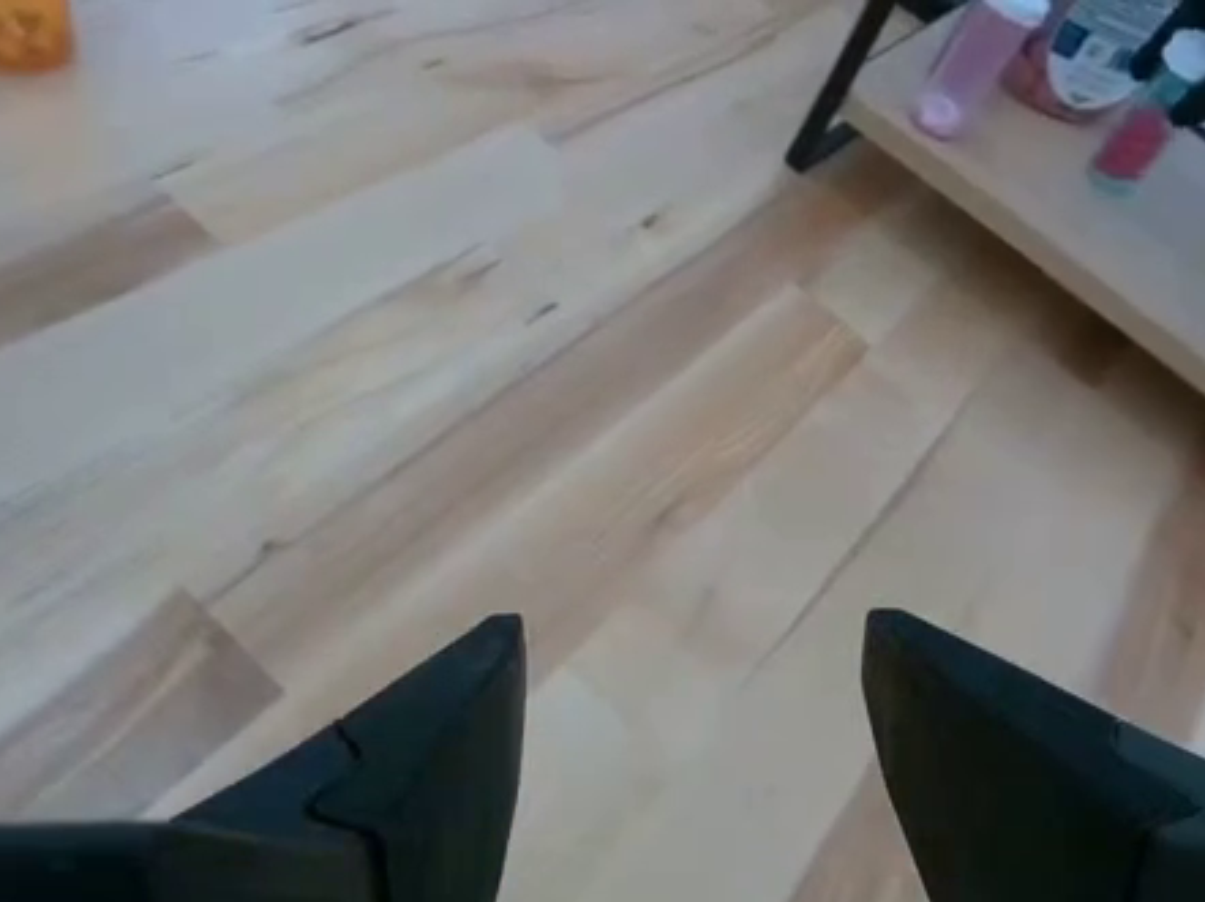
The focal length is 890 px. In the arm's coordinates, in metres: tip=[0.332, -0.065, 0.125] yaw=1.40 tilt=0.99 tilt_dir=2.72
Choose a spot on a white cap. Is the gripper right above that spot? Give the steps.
White cap: pixel (1195, 53)
Spot straight below the gripper: (467, 871)
Error right in the picture: about 0.230 m
Error up in the picture: about 0.285 m
Picture right, in the arm's axes = (cos(yaw), sin(yaw)) = (cos(1.40), sin(1.40)) = (0.170, 0.985)
Picture up, in the arm's axes = (-sin(yaw), cos(yaw)) = (-0.985, 0.170)
Move = error right * picture right + error up * picture up = 0.230 * (0.170, 0.985) + 0.285 * (-0.985, 0.170) = (-0.242, 0.275) m
Goal = tip + move = (0.332, -0.065) + (-0.242, 0.275) = (0.090, 0.210) m
Length of the move = sqrt((-0.242)^2 + 0.275^2) = 0.366 m
Lined up (within 0.02 m)? 0.366 >= 0.02, so no
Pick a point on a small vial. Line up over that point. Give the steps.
Small vial: pixel (971, 50)
Spot straight below the gripper: (467, 871)
Error right in the picture: about 0.161 m
Error up in the picture: about 0.309 m
Picture right, in the arm's axes = (cos(yaw), sin(yaw)) = (cos(1.40), sin(1.40)) = (0.170, 0.985)
Picture up, in the arm's axes = (-sin(yaw), cos(yaw)) = (-0.985, 0.170)
Move = error right * picture right + error up * picture up = 0.161 * (0.170, 0.985) + 0.309 * (-0.985, 0.170) = (-0.277, 0.211) m
Goal = tip + move = (0.332, -0.065) + (-0.277, 0.211) = (0.055, 0.146) m
Length of the move = sqrt((-0.277)^2 + 0.211^2) = 0.348 m
Lined up before moving (within 0.02 m)? 0.348 >= 0.02, so no
